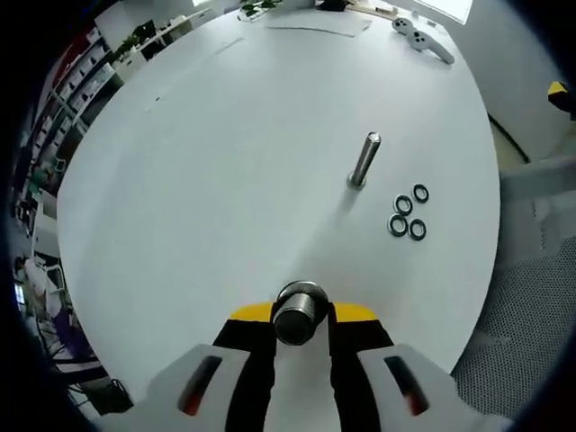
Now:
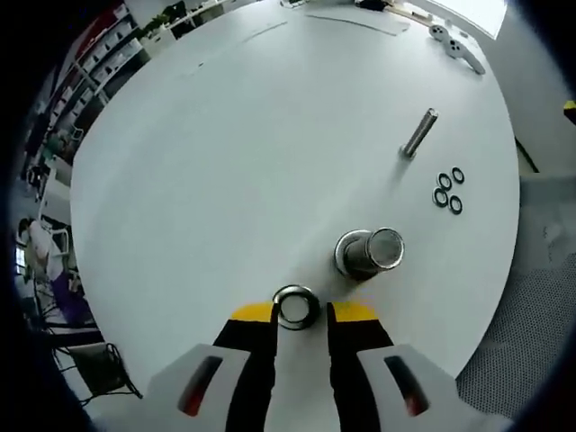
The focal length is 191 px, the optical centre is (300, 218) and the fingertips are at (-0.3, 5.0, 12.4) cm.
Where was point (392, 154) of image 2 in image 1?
[343, 180]
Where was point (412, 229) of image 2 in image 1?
[372, 260]
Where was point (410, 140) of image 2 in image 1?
[356, 169]
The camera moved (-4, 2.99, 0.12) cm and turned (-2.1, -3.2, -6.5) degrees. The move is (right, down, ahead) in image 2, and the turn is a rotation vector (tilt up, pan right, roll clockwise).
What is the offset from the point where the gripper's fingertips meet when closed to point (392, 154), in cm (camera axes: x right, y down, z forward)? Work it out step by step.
In image 1: (343, 180)
Lens distortion: too large to triangulate
Depth by eye ~ 15.8 cm
Right of the camera ~ 8.8 cm
Down from the camera ~ -6.1 cm
Offset = (right, down, depth) - fingertips = (8.8, -6.1, 15.8) - (-0.3, 5.0, 12.4) = (9.1, -11.1, 3.4) cm
Between the fingers? no
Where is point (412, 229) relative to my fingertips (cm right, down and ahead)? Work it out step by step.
In image 1: (372, 260)
Lens distortion: too large to triangulate
Depth by eye ~ 13.9 cm
Right of the camera ~ 9.4 cm
Down from the camera ~ 0.8 cm
Offset = (right, down, depth) - fingertips = (9.4, 0.8, 13.9) - (-0.3, 5.0, 12.4) = (9.7, -4.2, 1.5) cm
Between the fingers? no
